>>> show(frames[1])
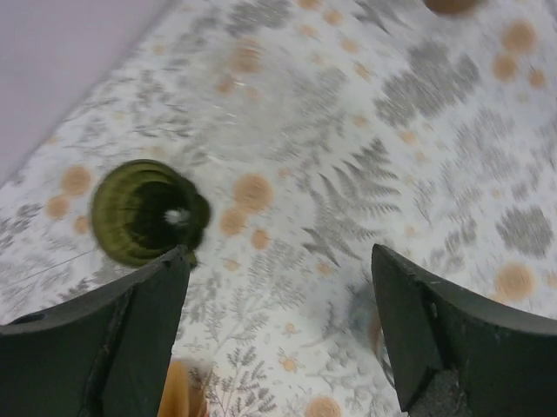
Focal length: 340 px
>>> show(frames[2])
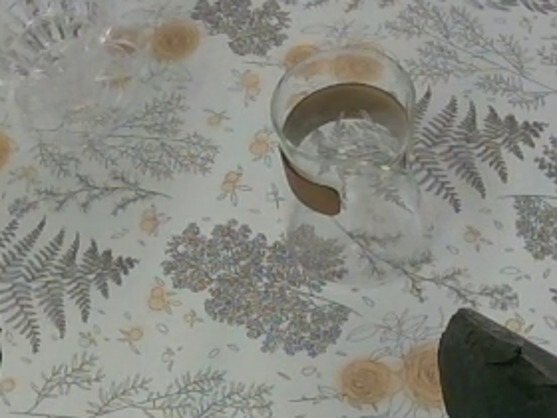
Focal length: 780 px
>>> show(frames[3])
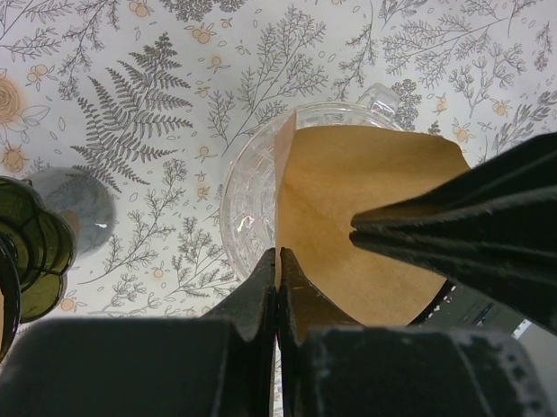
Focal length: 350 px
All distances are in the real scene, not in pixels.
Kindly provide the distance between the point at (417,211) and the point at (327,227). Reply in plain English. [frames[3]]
Straight line: 2.0 inches.
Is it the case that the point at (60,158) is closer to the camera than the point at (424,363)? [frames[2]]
No.
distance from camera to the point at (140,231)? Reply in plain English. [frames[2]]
Maybe 20.8 inches.
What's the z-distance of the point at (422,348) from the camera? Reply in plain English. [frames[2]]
Somewhere near 18.2 inches.
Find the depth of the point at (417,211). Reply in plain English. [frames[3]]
Roughly 4.7 inches from the viewpoint.
